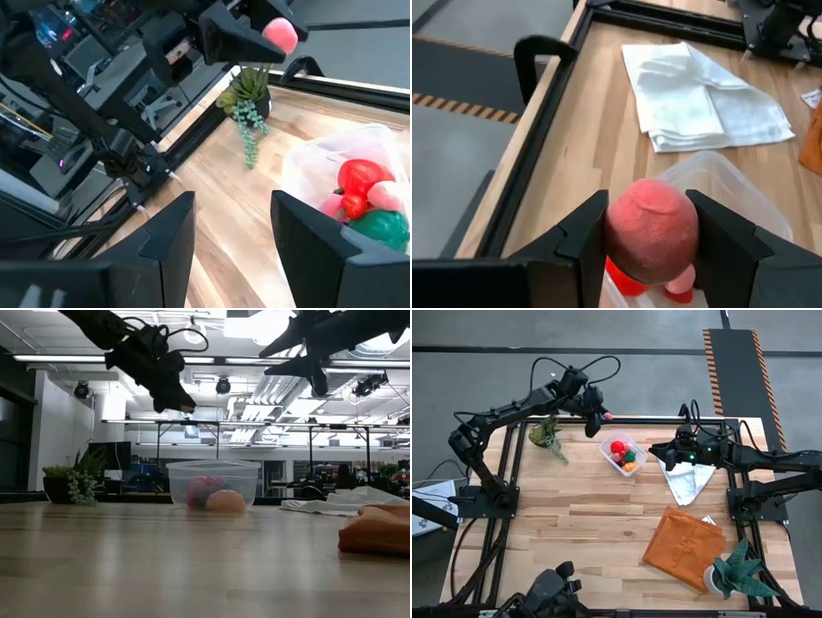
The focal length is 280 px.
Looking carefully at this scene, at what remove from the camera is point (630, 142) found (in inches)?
15.38

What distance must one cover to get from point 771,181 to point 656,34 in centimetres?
35.2

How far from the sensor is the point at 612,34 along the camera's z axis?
1.751 feet

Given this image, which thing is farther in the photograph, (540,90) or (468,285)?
(540,90)

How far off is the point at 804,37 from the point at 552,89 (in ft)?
1.684

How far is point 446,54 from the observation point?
171.5 cm

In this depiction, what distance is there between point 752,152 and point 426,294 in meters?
0.431

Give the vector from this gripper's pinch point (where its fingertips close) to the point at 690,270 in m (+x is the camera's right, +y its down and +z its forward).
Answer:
(0.056, 0.090, 0.148)

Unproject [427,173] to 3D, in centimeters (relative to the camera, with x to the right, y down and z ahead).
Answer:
(-85.2, 8.7, 126.5)

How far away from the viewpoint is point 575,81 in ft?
1.479

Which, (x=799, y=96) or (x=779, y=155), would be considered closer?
(x=779, y=155)

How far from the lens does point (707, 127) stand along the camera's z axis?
0.406 meters

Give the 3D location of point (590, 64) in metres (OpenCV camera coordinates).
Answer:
(-0.046, -0.152, 0.476)

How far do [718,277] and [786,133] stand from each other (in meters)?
0.431

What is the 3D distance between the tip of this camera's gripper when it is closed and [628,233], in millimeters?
29

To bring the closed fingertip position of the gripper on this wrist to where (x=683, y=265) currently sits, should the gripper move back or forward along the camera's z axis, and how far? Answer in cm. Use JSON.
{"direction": "back", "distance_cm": 2.7}

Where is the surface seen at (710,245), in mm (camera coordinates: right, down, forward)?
(27, 27, 80)

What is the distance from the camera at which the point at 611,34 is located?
0.532m

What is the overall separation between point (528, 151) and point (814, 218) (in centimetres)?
38.2

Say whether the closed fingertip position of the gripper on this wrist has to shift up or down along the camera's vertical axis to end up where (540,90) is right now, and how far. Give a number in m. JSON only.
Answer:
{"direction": "up", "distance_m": 0.116}

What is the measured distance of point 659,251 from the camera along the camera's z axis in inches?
3.10

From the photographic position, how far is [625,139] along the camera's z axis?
39.3cm

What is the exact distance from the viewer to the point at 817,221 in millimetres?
348

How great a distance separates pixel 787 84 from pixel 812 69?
0.089 m

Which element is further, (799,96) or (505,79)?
(505,79)

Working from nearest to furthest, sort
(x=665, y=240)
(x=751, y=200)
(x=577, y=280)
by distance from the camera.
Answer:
1. (x=577, y=280)
2. (x=665, y=240)
3. (x=751, y=200)

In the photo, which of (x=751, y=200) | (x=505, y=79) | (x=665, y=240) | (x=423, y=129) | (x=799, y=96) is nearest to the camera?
(x=665, y=240)
